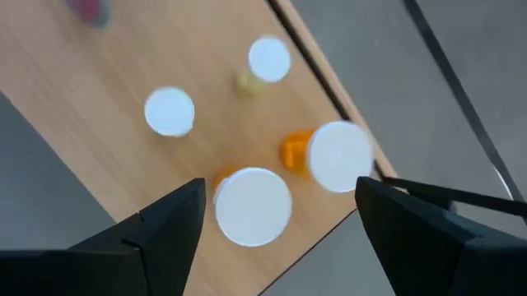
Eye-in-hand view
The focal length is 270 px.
Q1. How far does the camera sit from the white cap seen at [253, 201]?
A1. 0.151 m

Q2. What's the horizontal offset of the white cap seen at [253, 201] from the tool tip in this view?
A2. left: 0.015 m

